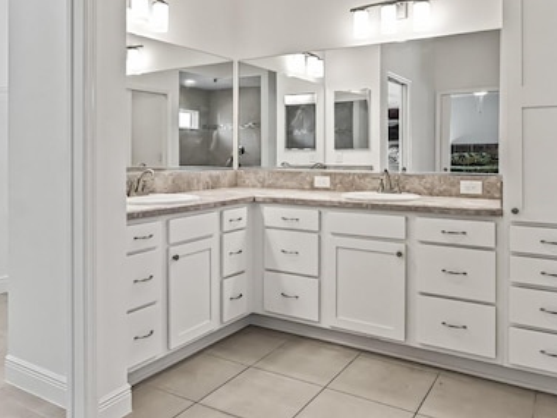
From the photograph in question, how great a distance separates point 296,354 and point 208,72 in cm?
215

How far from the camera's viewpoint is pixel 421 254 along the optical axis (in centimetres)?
269

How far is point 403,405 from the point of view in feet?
7.81

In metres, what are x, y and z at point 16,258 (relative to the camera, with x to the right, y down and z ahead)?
(-1.26, 0.23, 2.40)

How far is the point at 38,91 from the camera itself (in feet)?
7.28

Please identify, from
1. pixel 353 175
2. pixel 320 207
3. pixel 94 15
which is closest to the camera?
pixel 94 15

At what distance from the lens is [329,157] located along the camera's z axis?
3627 millimetres

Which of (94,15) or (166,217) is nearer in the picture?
(94,15)

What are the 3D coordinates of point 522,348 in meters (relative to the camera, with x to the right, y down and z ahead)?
(1.17, 0.66, 2.47)

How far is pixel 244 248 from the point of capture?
125 inches

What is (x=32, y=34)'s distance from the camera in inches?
87.4

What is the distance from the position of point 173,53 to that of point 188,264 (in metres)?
1.60

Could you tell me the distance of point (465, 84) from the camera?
120 inches

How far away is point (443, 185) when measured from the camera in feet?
10.4

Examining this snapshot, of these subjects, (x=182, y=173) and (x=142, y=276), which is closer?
(x=142, y=276)

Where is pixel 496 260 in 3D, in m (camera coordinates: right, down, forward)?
(1.08, 0.24, 2.50)

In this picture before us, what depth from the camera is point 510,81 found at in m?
2.33

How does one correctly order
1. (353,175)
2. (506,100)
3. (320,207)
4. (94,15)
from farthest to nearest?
(353,175)
(320,207)
(506,100)
(94,15)

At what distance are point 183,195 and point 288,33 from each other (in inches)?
62.3

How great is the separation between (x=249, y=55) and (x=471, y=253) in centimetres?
235

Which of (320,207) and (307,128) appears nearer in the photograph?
(320,207)

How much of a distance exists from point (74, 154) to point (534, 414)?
2.29m

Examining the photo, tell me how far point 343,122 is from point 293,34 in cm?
82
